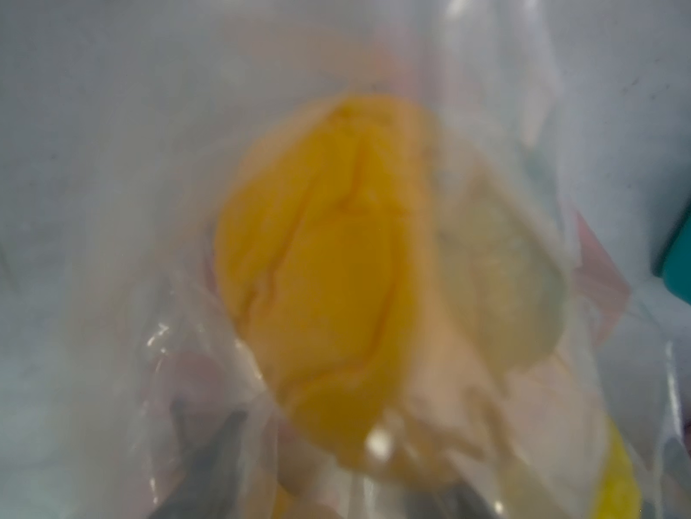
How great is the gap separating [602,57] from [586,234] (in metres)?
0.064

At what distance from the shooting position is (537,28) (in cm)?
9.2

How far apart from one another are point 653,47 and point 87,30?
0.570 feet

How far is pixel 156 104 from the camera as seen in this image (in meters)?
0.065

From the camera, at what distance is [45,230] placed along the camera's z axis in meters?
0.065

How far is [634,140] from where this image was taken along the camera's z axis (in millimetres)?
123

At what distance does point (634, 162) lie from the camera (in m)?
0.127

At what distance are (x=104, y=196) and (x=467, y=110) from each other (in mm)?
104

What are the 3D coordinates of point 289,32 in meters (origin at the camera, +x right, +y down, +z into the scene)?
(-0.014, -0.051, 0.069)

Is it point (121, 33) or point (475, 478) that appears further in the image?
point (475, 478)

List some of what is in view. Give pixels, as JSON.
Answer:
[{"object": "blurred orange fruit", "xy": [324, 269]}]

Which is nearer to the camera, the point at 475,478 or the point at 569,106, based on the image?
the point at 569,106

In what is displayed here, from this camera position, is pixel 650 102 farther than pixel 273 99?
Yes

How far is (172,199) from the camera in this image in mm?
73

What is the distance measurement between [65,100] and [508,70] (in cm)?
11.8

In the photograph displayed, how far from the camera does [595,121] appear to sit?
4.42 inches

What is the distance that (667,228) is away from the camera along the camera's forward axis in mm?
152

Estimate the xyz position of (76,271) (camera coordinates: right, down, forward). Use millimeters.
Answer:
(-69, 3, 71)
